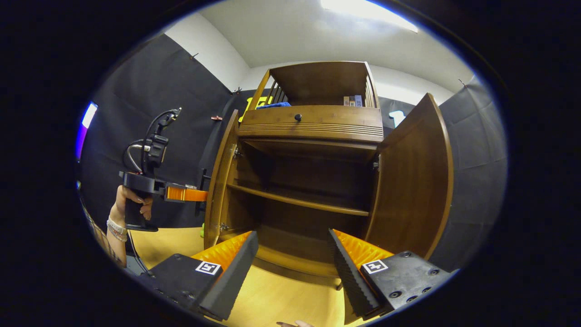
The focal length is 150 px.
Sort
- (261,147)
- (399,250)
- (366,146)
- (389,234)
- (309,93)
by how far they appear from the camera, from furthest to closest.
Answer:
1. (309,93)
2. (261,147)
3. (366,146)
4. (389,234)
5. (399,250)

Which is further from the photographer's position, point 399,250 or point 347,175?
point 347,175

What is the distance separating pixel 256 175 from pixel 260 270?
1.759 feet

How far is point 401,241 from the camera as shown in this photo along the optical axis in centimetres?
15.2

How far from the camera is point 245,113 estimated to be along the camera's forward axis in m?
0.606

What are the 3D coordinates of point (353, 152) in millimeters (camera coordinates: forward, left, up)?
(498, -226, 59)

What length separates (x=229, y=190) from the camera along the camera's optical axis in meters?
0.544

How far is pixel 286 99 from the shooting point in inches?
41.43

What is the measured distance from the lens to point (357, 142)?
0.412m

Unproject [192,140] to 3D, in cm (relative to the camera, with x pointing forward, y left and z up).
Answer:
(91.3, 77.2, 23.6)

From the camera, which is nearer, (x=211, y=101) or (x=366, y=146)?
(x=366, y=146)

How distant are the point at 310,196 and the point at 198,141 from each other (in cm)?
97.4

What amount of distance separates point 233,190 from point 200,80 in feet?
3.428

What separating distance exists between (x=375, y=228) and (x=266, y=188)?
2.220 ft

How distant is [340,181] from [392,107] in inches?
34.67

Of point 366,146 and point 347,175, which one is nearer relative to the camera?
point 366,146

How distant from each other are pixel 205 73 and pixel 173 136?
0.649 metres

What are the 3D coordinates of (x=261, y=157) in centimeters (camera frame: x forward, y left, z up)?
(77.5, 16.6, 6.0)

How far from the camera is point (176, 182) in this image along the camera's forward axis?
80.2cm

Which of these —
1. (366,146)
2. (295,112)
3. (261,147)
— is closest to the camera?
(366,146)

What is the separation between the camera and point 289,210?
81.2cm

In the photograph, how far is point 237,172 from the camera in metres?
0.600

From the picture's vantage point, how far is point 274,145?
0.601 m
